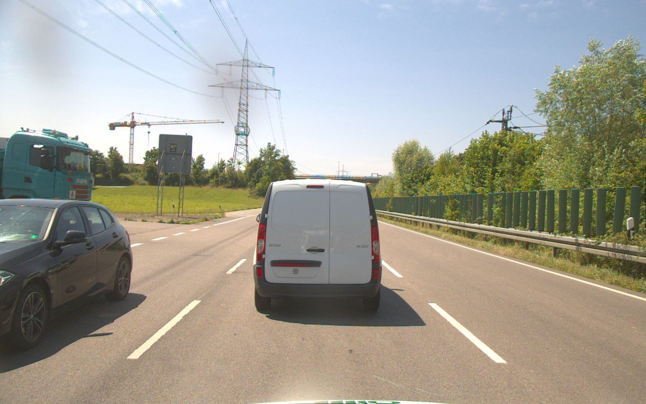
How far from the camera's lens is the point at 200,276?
10720 mm

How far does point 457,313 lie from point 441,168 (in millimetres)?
37846

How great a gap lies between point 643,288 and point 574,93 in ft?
34.3

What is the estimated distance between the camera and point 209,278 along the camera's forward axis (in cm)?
1040

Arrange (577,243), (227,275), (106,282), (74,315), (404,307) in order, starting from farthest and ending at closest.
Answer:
(577,243) → (227,275) → (404,307) → (106,282) → (74,315)

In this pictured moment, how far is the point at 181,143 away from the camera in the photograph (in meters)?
38.0

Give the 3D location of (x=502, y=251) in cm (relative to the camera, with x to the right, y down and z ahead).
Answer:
(559, 163, 1749)

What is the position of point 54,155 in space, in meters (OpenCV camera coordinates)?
(-9.38, -1.42, 18.62)

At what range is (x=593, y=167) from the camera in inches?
696

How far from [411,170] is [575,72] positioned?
33.6 metres

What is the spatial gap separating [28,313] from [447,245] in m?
15.6

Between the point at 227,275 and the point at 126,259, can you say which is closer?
the point at 126,259

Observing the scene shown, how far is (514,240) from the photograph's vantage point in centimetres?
1914

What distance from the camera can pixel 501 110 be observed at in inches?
1866

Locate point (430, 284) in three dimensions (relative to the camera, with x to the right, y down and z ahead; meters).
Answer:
(1.89, 1.53, 10.12)

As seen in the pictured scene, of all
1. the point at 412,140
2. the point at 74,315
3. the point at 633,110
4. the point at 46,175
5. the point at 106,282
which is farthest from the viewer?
the point at 412,140

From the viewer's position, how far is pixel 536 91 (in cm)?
2064

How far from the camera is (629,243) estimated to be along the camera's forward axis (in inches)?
445

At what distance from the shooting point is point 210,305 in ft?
25.3

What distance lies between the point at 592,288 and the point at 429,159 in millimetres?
44484

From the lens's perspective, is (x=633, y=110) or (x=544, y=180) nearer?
(x=633, y=110)

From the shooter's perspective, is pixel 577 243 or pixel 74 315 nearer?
pixel 74 315

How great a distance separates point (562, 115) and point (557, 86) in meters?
1.00
